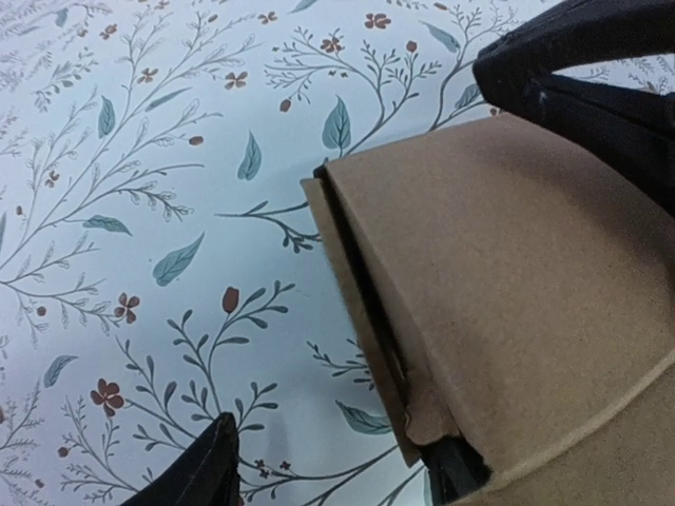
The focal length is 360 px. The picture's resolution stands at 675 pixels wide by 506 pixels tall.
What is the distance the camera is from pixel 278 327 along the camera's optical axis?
0.148 metres

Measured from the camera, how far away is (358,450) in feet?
0.441

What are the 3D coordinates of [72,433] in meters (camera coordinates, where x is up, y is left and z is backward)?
(-0.097, 0.136, -0.135)

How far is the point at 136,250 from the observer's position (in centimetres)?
15.8

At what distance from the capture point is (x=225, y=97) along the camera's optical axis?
178 millimetres

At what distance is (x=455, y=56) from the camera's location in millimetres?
182

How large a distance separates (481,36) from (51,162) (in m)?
0.282

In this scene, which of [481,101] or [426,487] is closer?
[426,487]

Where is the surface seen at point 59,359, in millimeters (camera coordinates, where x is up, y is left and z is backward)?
(-59, 144, -145)

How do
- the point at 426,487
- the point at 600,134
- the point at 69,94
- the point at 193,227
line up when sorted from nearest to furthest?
the point at 600,134, the point at 426,487, the point at 193,227, the point at 69,94

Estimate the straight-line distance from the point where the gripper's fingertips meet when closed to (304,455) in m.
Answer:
0.056

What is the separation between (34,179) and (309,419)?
21.7cm

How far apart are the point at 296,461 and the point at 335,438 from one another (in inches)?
0.79

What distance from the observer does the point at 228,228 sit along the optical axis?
6.28 inches

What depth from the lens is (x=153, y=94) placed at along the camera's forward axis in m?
0.181

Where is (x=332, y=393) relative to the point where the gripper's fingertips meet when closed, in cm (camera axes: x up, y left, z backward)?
(-0.8, 0.1, -4.8)

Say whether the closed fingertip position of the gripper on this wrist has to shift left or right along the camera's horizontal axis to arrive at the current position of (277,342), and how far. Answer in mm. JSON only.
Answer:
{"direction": "left", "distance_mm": 24}

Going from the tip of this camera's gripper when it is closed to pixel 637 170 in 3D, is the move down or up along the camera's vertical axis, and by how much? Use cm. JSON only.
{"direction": "up", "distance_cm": 7.2}

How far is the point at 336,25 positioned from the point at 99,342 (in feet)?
0.718

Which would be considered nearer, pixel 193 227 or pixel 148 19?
pixel 193 227

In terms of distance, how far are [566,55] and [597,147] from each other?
0.087 ft

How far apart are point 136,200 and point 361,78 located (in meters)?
0.134

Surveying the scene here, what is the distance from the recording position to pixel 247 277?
0.153 metres

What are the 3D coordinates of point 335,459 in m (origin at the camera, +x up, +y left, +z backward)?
(-0.089, -0.001, -0.134)

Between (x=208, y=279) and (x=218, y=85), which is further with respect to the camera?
(x=218, y=85)

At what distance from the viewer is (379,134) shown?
16.9 cm

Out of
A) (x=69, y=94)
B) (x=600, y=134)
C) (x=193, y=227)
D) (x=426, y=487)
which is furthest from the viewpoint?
(x=69, y=94)
